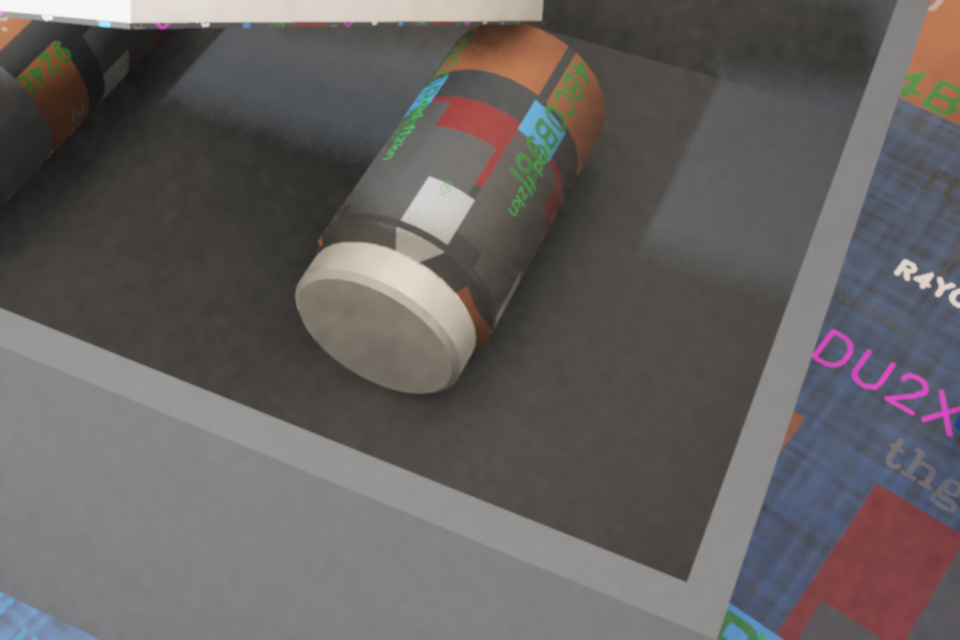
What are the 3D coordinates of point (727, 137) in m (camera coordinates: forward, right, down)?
(0.433, 0.095, -0.070)

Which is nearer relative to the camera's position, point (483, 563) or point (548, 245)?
point (483, 563)

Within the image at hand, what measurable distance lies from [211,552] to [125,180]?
0.249 metres

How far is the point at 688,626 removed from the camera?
14.6 centimetres

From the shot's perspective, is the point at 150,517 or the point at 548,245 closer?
the point at 150,517

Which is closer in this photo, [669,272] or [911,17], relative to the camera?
[911,17]

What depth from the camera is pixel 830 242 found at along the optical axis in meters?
0.184

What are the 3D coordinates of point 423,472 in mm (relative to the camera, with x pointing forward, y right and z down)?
(348, -18, 47)

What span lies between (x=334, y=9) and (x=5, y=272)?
19.7 cm

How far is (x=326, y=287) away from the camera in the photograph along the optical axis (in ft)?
1.083

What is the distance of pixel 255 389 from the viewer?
1.206ft

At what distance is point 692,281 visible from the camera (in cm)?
39.1

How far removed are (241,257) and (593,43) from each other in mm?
174

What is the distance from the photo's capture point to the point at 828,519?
1.116ft

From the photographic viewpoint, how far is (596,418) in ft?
1.177

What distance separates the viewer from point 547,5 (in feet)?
1.514

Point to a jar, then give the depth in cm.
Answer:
[453,209], 33.4 cm

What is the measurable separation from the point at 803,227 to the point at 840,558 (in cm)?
12.7
